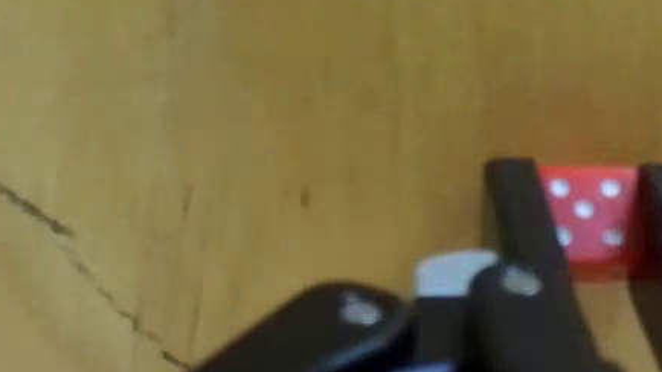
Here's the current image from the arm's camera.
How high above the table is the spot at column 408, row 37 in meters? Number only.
0.000
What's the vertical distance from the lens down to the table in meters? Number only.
0.174
